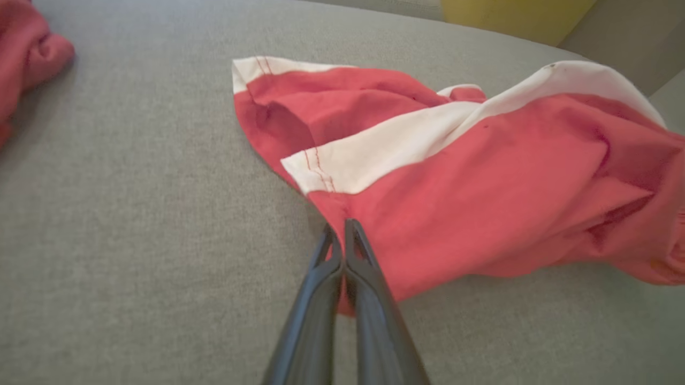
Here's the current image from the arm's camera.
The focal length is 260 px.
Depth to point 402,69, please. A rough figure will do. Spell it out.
twenty-three centimetres
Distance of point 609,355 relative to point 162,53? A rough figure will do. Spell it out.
thirty-five centimetres
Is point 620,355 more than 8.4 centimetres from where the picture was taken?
yes
